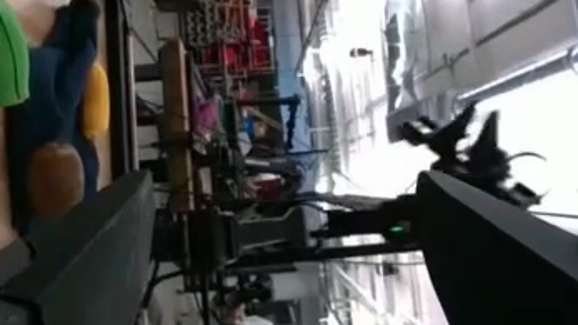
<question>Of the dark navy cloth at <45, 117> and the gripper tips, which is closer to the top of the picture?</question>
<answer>the dark navy cloth at <45, 117></answer>
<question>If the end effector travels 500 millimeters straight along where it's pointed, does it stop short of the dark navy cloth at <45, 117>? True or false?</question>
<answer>false</answer>
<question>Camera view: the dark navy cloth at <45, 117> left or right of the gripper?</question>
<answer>left</answer>
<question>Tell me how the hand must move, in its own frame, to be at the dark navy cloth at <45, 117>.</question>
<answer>183 millimeters to the left; 113 millimeters down; 332 millimeters forward</answer>
